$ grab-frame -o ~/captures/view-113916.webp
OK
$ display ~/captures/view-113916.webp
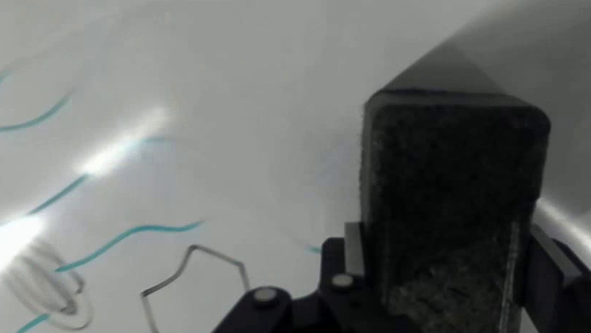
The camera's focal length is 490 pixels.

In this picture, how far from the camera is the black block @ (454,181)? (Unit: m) 0.134 m
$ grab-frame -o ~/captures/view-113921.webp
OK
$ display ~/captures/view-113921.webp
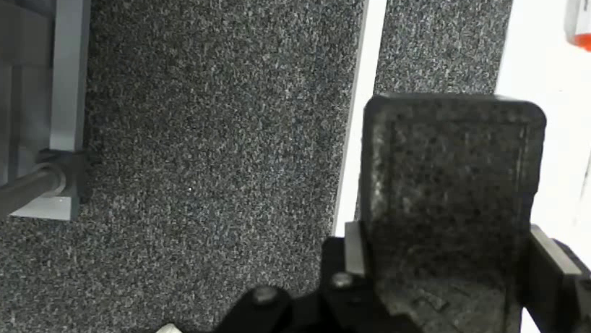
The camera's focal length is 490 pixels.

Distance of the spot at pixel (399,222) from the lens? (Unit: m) 0.148 m
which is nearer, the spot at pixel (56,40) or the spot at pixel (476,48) the spot at pixel (56,40)
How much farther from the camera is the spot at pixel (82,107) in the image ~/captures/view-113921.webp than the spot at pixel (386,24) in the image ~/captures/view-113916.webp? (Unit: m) 0.776 m
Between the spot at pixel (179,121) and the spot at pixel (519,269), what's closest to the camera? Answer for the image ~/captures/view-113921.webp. the spot at pixel (519,269)
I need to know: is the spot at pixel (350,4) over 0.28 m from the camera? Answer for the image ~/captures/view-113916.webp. no
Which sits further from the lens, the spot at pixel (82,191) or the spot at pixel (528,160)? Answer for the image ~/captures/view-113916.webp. the spot at pixel (82,191)
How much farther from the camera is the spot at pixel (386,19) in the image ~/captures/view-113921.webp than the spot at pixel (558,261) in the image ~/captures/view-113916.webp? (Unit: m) 0.877 m
